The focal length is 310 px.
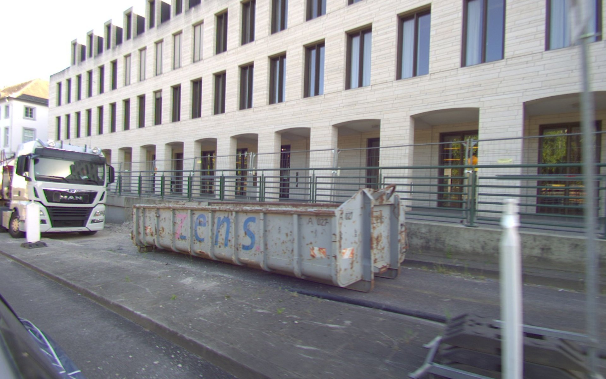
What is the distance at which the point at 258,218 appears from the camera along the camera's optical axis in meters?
5.35

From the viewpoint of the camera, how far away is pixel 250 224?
17.9ft

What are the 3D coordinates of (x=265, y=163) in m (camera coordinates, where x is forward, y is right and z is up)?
(17.05, -1.77, 1.29)

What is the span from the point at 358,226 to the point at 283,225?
3.79 ft

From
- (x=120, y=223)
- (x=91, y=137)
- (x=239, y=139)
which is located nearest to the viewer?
(x=120, y=223)

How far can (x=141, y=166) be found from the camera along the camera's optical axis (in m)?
25.5

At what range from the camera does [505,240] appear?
587 cm

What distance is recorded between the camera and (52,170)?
1254cm

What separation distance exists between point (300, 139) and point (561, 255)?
14.9 m

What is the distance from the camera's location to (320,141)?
1487 cm

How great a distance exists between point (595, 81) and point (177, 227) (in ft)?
22.9

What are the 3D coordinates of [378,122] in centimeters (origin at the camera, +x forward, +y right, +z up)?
(1433, 365, 290)

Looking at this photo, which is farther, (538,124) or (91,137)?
(91,137)

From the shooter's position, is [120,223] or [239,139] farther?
[239,139]

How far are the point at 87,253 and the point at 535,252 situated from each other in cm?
958

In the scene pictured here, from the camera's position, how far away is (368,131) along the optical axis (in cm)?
1650

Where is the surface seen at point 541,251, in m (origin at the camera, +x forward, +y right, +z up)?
(5.50, 4.25, -1.06)

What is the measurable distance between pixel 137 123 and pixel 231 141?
38.5 feet

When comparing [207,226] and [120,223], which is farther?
[120,223]

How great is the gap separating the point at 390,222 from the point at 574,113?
10779mm

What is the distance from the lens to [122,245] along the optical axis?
1006 centimetres

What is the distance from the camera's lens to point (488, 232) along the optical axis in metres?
6.04

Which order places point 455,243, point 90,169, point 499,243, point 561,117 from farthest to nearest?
point 90,169
point 561,117
point 455,243
point 499,243
